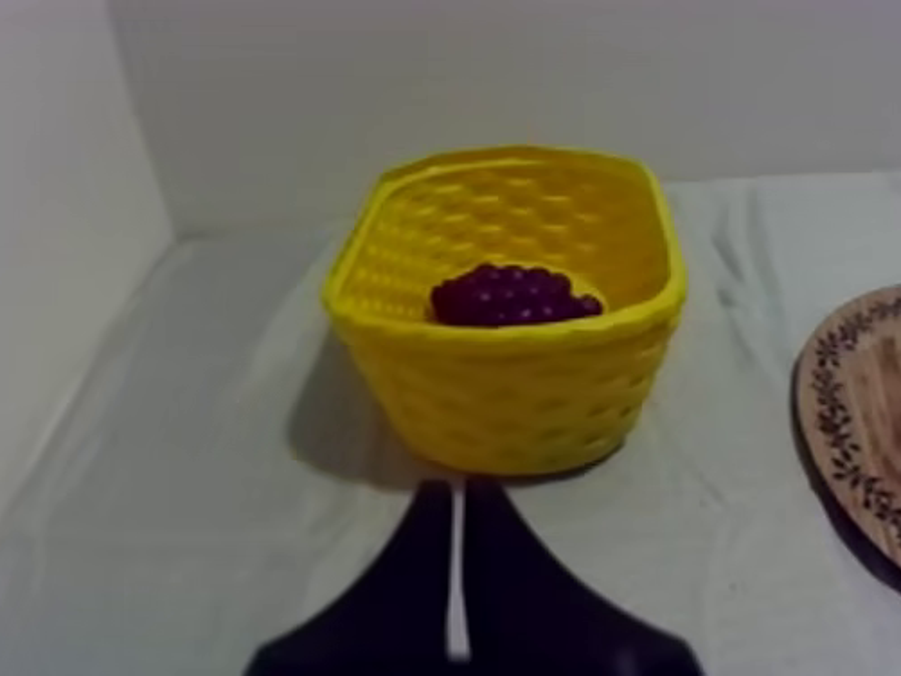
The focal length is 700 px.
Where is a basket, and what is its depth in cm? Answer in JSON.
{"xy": [509, 400], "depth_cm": 34.4}
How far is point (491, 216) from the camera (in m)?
0.525
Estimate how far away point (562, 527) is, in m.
0.362
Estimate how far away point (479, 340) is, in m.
0.318
